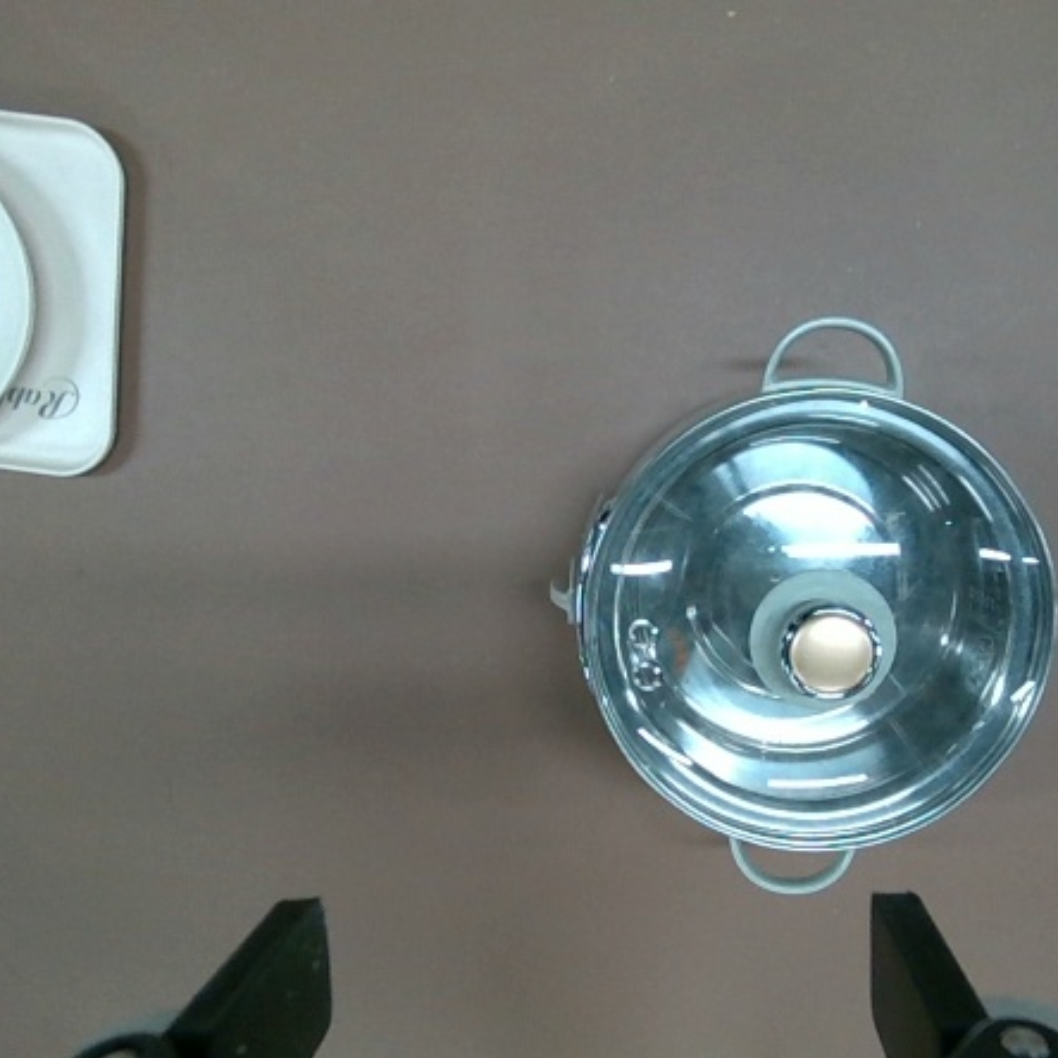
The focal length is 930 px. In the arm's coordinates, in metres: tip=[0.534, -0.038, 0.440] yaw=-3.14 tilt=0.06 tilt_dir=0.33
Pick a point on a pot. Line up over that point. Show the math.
Pot: at (823, 644)
Spot straight below the gripper: (672, 584)
Gap right in the picture ~ 0.073 m
Gap up in the picture ~ -0.007 m
Picture right, in the arm's axes = (cos(yaw), sin(yaw)) = (cos(-3.14), sin(-3.14)) = (-1.000, -0.002)
Picture up, in the arm's axes = (-sin(yaw), cos(yaw)) = (0.002, -1.000)
Move = gap right * picture right + gap up * picture up = 0.073 * (-1.000, -0.002) + (-0.007) * (0.002, -1.000) = (-0.073, 0.007) m
New position = tip + move = (0.534, -0.038) + (-0.073, 0.007) = (0.461, -0.031) m
Distance to move = sqrt((-0.073)**2 + 0.007**2) = 0.073 m
Lined up to begin with (within 0.02 m)? 0.073 >= 0.02, so no
